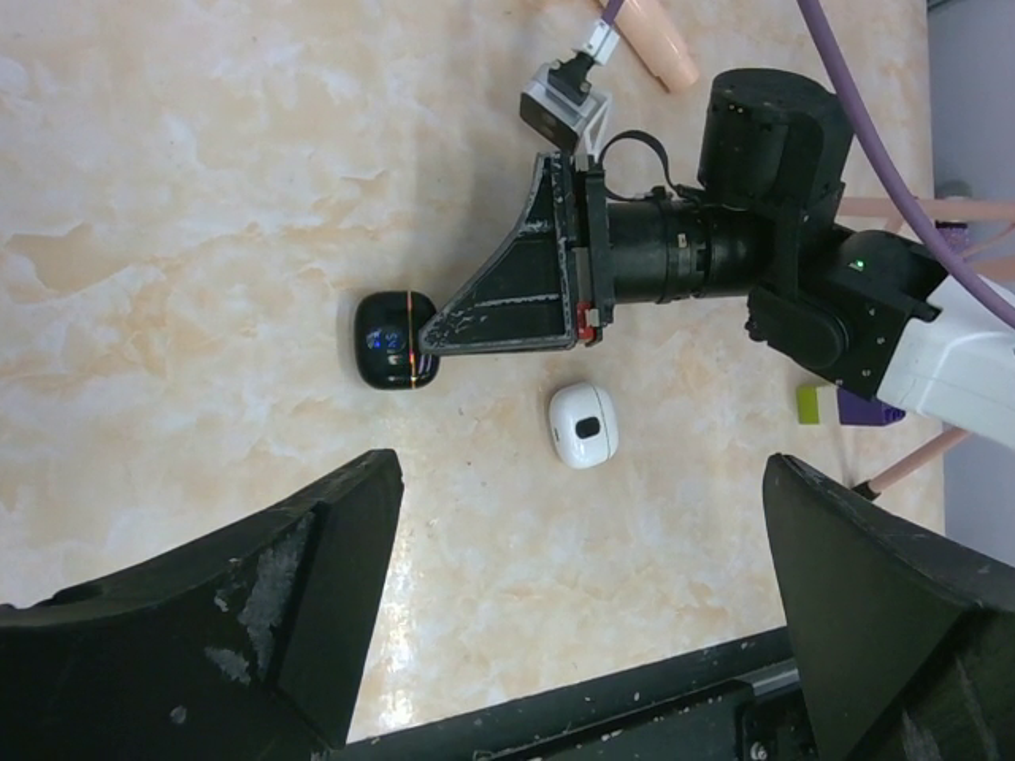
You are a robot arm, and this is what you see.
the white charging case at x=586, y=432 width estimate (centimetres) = 4.5
